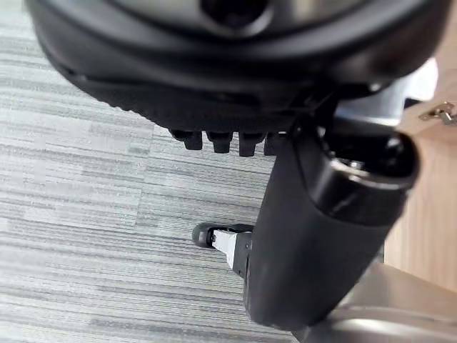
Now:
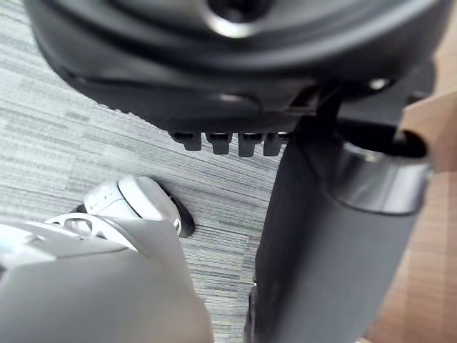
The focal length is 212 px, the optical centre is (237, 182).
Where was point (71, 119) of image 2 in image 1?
[134, 155]
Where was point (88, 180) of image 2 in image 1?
[154, 212]
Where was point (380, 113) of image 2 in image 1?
moved
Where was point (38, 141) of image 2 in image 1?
[109, 181]
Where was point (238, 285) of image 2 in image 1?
hidden
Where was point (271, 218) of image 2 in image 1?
on the gripper
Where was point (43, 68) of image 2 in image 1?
[105, 110]
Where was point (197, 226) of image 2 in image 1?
hidden
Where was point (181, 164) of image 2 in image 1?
[242, 183]
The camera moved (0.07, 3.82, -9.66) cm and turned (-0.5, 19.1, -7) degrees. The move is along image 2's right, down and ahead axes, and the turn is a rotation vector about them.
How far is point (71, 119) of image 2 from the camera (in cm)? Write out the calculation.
Same point in image 1: (134, 155)
Lens distortion: small
Corrected for the turn = (134, 155) rotated by (0.5, -19.1, 7) degrees = (31, 125)
Shift in x = 31 - 71 = -40 px
Pixels from centre = 31 - 237 = -206 px
Depth = (focal length * move right - pixels from centre * move ahead) / shift = (212 * 0.07 - (-206) * (-9.66)) / (-40) = (14.84 - 1989.96) / (-40) = -1975.12 / (-40) = 49.4 cm
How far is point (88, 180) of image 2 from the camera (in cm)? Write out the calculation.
Same point in image 1: (154, 212)
Lens distortion: small
Corrected for the turn = (154, 212) rotated by (0.5, -19.1, 7) degrees = (52, 199)
Shift in x = 52 - 88 = -36 px
Pixels from centre = 52 - 237 = -185 px
Depth = (focal length * move right - pixels from centre * move ahead) / shift = (212 * 0.07 - (-185) * (-9.66)) / (-36) = (14.84 - 1787.1) / (-36) = -1772.26 / (-36) = 49.2 cm
